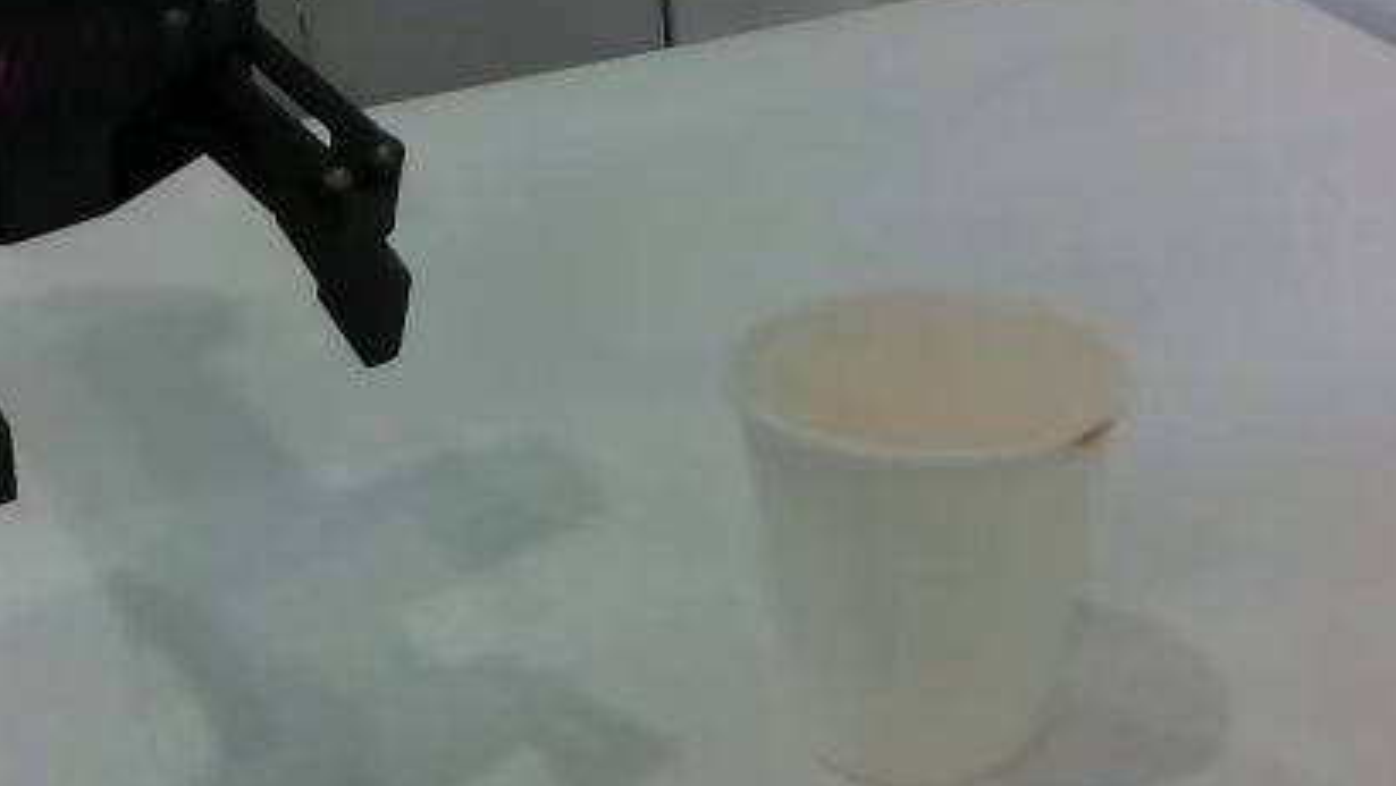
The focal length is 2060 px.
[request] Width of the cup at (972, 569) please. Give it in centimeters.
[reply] 6.2
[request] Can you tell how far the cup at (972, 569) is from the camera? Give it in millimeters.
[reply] 384
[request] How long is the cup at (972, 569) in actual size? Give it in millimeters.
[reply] 99
